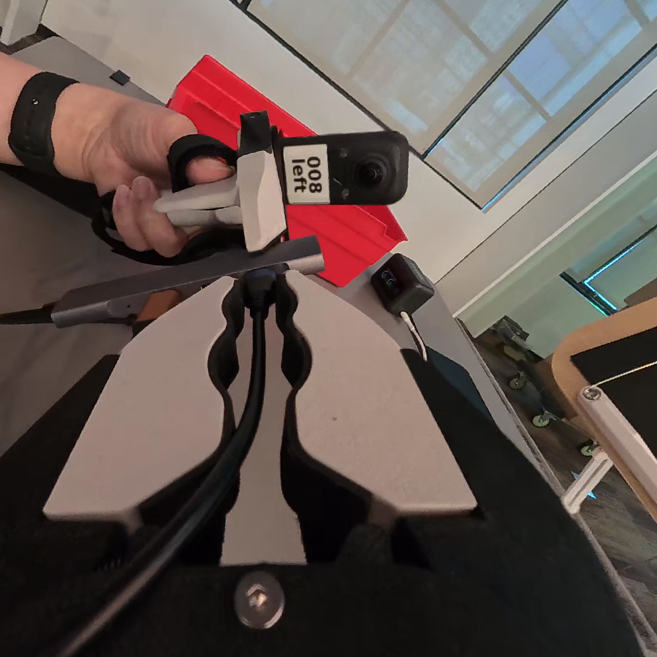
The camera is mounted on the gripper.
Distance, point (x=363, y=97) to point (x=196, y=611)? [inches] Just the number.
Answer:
123.4
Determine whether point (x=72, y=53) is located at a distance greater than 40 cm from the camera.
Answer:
yes
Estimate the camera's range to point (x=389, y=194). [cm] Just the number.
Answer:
27.9
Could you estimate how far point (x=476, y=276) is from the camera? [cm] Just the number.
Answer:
356.2
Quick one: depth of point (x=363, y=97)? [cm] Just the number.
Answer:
276.1
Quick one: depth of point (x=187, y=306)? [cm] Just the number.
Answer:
10.7
